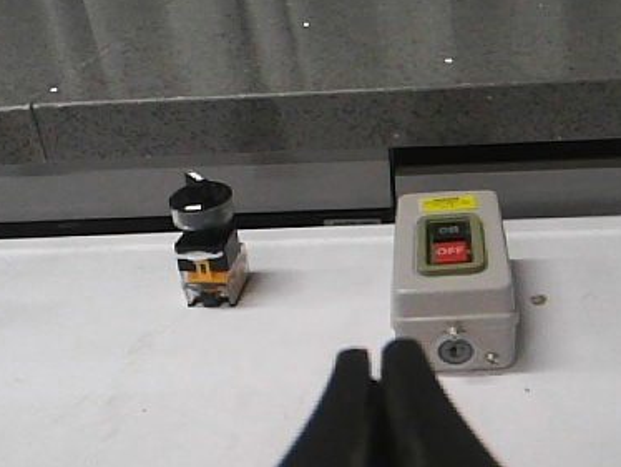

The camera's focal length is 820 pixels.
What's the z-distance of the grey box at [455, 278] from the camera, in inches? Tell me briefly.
Looks like 15.0 inches.
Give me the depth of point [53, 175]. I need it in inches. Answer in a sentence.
It's 21.9 inches away.
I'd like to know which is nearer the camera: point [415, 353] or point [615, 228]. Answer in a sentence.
Pretty sure it's point [415, 353].
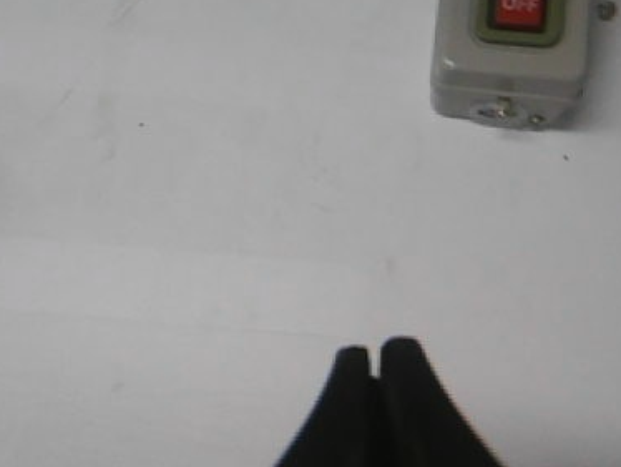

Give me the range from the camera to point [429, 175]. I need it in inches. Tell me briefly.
13.5 inches from the camera.
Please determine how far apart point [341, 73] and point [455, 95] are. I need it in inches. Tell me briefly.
Close to 2.3 inches.
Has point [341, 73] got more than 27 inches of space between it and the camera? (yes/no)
no
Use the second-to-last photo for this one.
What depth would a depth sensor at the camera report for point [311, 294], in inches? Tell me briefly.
Close to 18.7 inches.
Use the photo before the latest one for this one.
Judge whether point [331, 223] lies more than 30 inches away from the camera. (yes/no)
no
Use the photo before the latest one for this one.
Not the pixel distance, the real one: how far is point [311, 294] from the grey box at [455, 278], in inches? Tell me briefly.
4.6 inches or so.
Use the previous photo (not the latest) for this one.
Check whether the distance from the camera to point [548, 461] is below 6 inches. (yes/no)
no
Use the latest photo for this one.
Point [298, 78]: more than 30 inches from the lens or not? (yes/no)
no
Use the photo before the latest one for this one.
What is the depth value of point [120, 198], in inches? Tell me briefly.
Roughly 22.0 inches from the viewpoint.
